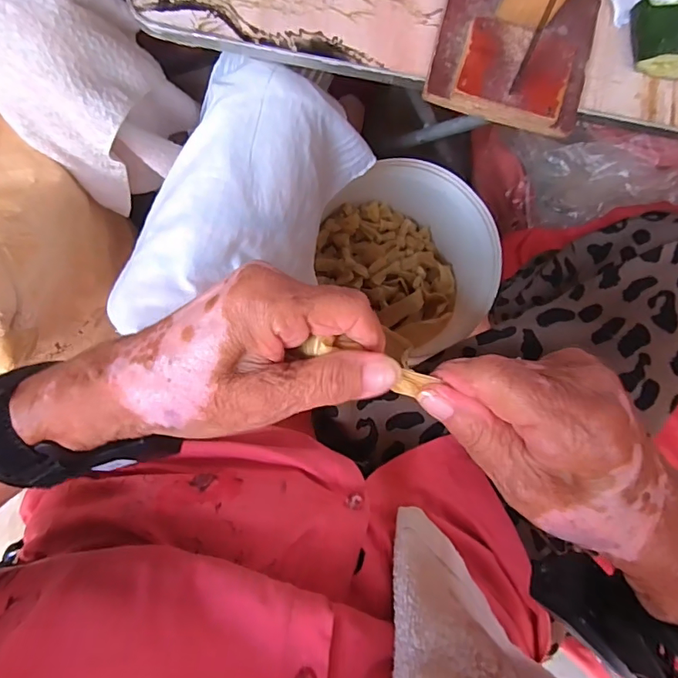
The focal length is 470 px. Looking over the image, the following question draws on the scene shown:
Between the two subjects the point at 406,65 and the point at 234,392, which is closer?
the point at 234,392

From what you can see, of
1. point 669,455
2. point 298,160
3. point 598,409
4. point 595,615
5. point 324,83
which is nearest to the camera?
point 598,409

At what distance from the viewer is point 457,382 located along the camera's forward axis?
19.7cm

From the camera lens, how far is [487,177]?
84.3 centimetres

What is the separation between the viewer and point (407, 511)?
11.92 inches

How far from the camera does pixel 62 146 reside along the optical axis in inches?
17.63

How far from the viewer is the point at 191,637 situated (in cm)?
21.0

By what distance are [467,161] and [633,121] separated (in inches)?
20.21

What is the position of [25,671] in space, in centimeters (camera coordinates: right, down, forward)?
(-12.4, 13.1, 18.4)

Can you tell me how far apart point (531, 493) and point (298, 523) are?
13.5 cm

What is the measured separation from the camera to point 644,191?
828mm

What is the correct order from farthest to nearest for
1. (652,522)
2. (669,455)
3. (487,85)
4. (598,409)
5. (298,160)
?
(669,455)
(298,160)
(487,85)
(652,522)
(598,409)

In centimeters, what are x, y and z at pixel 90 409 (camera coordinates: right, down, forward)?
(-10.3, 2.8, 18.9)

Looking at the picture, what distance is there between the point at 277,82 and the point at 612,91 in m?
0.27

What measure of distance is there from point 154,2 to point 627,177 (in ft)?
2.67

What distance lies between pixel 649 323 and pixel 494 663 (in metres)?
0.27

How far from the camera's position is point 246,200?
1.233 ft

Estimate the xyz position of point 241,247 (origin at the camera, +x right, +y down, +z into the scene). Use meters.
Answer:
(-0.081, -0.075, 0.378)

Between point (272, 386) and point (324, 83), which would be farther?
point (324, 83)

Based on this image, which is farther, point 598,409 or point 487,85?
point 487,85

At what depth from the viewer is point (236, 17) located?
0.36 metres

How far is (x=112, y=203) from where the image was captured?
20.17 inches

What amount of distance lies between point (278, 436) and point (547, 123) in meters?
0.31
